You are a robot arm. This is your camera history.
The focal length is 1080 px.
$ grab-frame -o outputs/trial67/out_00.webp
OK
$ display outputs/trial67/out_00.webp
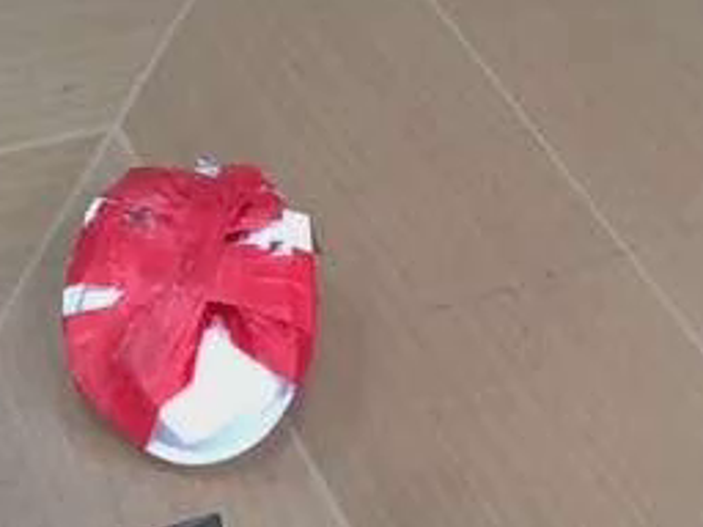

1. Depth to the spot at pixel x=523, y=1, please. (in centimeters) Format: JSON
{"value_cm": 44}
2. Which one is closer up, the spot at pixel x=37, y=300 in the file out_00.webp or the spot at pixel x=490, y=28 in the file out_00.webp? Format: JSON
{"value": "spot at pixel x=37, y=300 in the file out_00.webp"}
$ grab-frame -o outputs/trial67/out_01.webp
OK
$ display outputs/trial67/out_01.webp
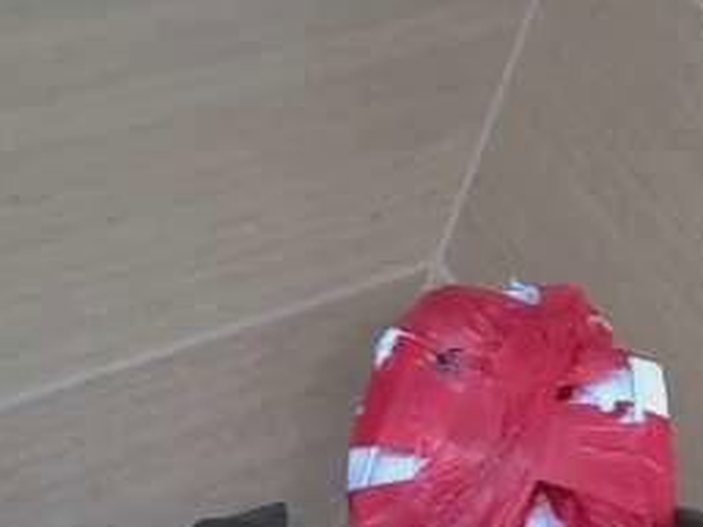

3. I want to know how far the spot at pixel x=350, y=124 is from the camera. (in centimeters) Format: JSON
{"value_cm": 31}
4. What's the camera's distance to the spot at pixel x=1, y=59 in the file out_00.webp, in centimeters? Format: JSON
{"value_cm": 35}
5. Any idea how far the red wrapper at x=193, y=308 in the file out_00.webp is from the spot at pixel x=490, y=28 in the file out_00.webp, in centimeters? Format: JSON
{"value_cm": 20}
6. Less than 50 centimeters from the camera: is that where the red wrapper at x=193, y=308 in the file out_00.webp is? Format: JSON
{"value": true}
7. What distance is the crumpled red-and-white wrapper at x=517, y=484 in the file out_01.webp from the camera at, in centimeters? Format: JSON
{"value_cm": 18}
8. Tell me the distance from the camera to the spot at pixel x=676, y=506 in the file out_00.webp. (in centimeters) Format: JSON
{"value_cm": 31}
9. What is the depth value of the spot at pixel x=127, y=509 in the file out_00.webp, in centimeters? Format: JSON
{"value_cm": 27}
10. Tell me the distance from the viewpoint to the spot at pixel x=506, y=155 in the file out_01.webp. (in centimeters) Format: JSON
{"value_cm": 31}
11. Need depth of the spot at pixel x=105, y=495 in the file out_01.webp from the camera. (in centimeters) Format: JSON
{"value_cm": 23}
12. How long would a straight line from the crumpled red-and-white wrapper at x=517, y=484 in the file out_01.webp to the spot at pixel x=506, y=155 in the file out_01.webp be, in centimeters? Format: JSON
{"value_cm": 14}
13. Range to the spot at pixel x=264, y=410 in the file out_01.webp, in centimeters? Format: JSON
{"value_cm": 25}
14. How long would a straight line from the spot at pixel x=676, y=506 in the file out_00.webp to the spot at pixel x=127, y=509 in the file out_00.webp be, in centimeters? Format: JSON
{"value_cm": 16}
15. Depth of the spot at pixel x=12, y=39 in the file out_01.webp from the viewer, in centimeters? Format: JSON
{"value_cm": 31}
